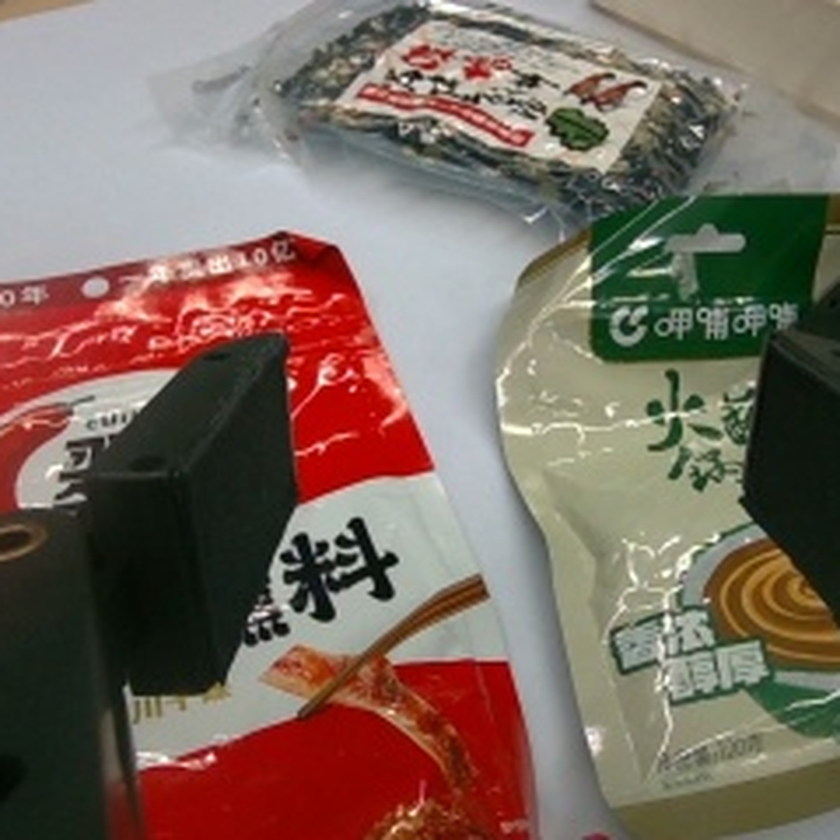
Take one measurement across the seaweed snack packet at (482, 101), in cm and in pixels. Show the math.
Physical span ≈ 21.6 cm
Endpoints: (256, 43), (707, 160)
Apparent span = √((707 − 256)² + (160 − 43)²) = 466 px
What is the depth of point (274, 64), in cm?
33.3
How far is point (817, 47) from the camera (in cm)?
34.5
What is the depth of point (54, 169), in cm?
29.4
